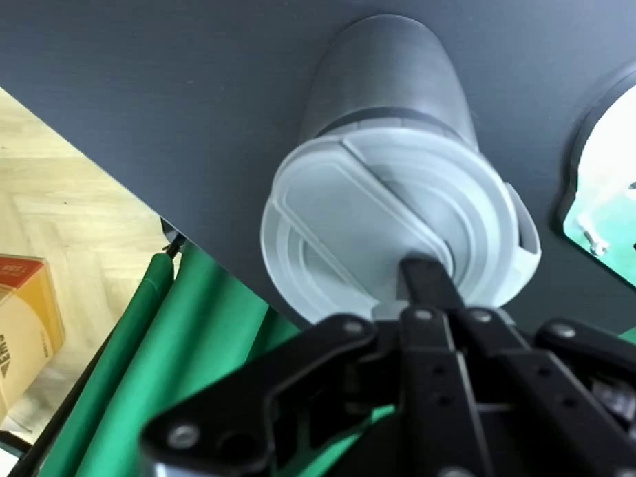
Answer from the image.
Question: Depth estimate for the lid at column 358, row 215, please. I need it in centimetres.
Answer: 16.6

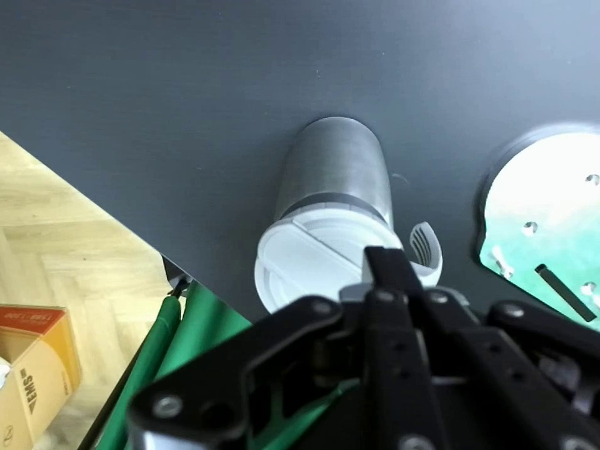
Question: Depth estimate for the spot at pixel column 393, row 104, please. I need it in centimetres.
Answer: 44.6

